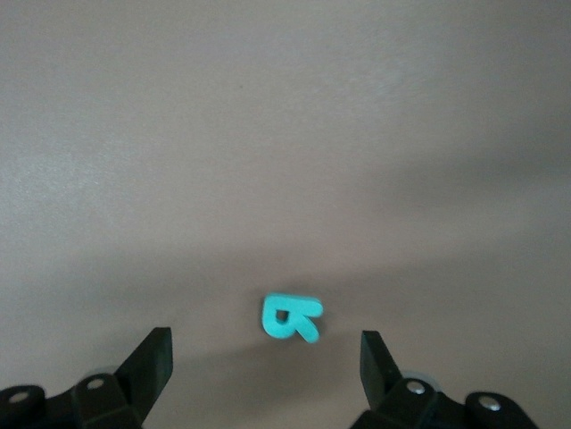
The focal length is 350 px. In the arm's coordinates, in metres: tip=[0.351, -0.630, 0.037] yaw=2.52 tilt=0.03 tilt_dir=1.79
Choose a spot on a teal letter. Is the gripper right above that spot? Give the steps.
Teal letter: at (290, 316)
Spot straight below the gripper: (269, 318)
Gap right in the image ~ 0.012 m
Gap up in the image ~ 0.000 m
Image right, in the arm's axes = (cos(yaw), sin(yaw)) = (cos(2.52), sin(2.52)) = (-0.813, 0.582)
Image up, in the arm's axes = (-sin(yaw), cos(yaw)) = (-0.582, -0.813)
Move = gap right * image right + gap up * image up = 0.012 * (-0.813, 0.582) + 0.000 * (-0.582, -0.813) = (-0.010, 0.007) m
New position = tip + move = (0.351, -0.630) + (-0.010, 0.007) = (0.341, -0.623) m
Length of the move = sqrt((-0.010)**2 + 0.007**2) = 0.012 m
Lined up (within 0.02 m)? 0.012 < 0.02, so yes
